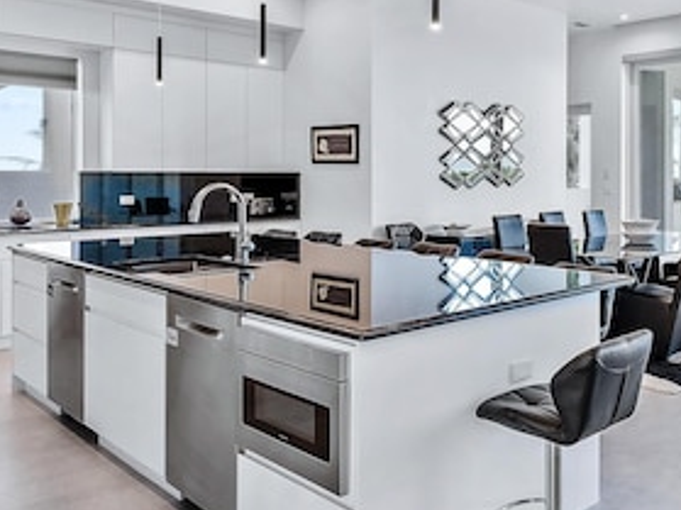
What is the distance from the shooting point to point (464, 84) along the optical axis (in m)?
7.47

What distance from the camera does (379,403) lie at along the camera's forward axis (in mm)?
2173

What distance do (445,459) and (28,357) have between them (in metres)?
3.26

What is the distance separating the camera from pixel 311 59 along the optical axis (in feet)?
24.6

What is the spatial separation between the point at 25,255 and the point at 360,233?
10.1 ft

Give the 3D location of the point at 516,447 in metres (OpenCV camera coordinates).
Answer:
(0.62, 0.67, 2.54)

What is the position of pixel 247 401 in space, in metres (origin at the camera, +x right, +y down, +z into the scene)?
(-0.28, 0.48, 2.64)

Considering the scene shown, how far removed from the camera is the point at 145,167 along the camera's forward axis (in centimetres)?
718

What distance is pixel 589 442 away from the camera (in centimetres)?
277

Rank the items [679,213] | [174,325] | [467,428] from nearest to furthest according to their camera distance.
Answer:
[467,428]
[174,325]
[679,213]

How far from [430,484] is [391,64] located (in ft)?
17.2

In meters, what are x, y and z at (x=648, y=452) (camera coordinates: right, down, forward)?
(1.47, 0.95, 3.33)

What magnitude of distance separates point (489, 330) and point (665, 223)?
756 centimetres

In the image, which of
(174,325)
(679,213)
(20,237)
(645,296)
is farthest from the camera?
(679,213)

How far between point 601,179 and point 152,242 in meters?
6.59

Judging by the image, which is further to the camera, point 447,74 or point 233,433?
point 447,74

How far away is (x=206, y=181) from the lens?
7795 millimetres

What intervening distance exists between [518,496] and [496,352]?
53 cm

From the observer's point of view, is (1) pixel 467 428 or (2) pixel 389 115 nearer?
(1) pixel 467 428

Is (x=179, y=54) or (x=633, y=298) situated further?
(x=179, y=54)

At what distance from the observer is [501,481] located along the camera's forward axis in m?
2.50

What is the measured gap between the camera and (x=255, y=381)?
2.58 metres

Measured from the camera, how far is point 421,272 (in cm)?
313
